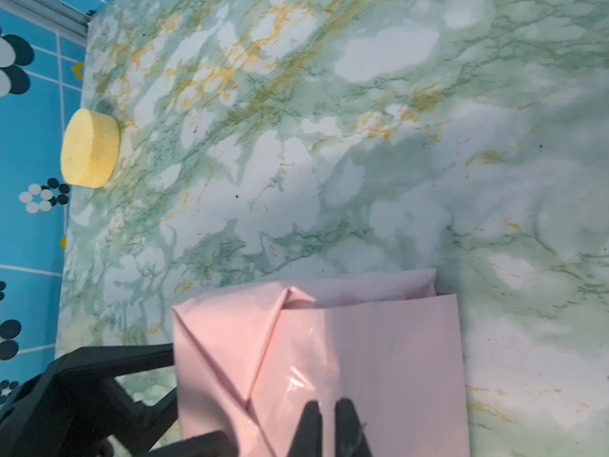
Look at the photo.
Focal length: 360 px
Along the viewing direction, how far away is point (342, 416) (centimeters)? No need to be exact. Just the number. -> 8
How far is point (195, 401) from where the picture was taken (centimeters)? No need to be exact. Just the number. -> 16
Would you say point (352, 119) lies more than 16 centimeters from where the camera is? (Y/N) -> Y
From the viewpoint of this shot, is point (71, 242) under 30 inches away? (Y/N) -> Y
